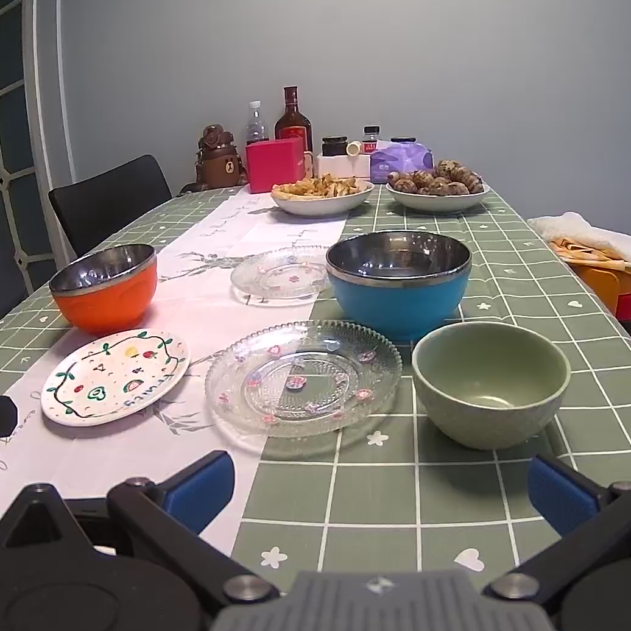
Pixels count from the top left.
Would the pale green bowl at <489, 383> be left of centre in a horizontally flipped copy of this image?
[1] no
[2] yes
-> 2
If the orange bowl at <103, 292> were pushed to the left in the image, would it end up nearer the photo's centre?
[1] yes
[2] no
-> 2
